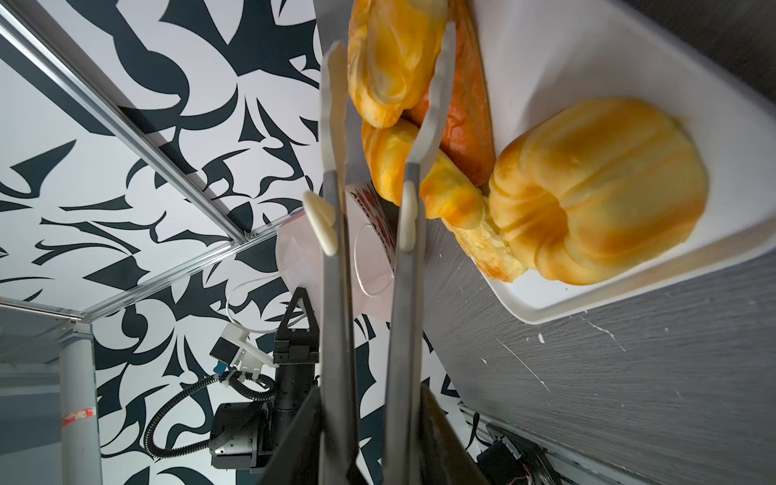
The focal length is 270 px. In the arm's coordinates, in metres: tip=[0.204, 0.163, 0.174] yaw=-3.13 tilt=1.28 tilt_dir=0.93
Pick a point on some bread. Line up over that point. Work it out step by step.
Bread: pixel (599, 182)
Spot straight below the gripper: (659, 226)
Offset right in the picture ≈ -0.025 m
Offset up in the picture ≈ 0.000 m
Picture right, in the arm's axes = (cos(yaw), sin(yaw)) = (cos(-3.13), sin(-3.13)) = (-1.000, -0.012)
Picture up, in the arm's axes = (-sin(yaw), cos(yaw)) = (0.012, -1.000)
Move = offset right × picture right + offset up × picture up = -0.025 × (-1.000, -0.012) + 0.000 × (0.012, -1.000) = (0.025, 0.000) m
New position = tip + move = (0.204, 0.163) + (0.025, 0.000) = (0.229, 0.163) m
Length of the move = √(0.025² + 0.000²) = 0.025 m
Lined up before moving (within 0.02 m)? 0.025 ≥ 0.02, so no
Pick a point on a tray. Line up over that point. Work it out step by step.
Tray: pixel (564, 51)
Spot straight below the gripper: (659, 226)
Offset right in the picture ≈ -0.089 m
Offset up in the picture ≈ -0.011 m (measured parallel to the ground, though from here the point appears above the landing spot)
Picture right, in the arm's axes = (cos(yaw), sin(yaw)) = (cos(-3.13), sin(-3.13)) = (-1.000, -0.012)
Picture up, in the arm's axes = (-sin(yaw), cos(yaw)) = (0.012, -1.000)
Move = offset right × picture right + offset up × picture up = -0.089 × (-1.000, -0.012) + (-0.011) × (0.012, -1.000) = (0.089, 0.012) m
New position = tip + move = (0.204, 0.163) + (0.089, 0.012) = (0.293, 0.175) m
Length of the move = √(0.089² + 0.012²) = 0.090 m
Lined up before moving (within 0.02 m)? 0.090 ≥ 0.02, so no
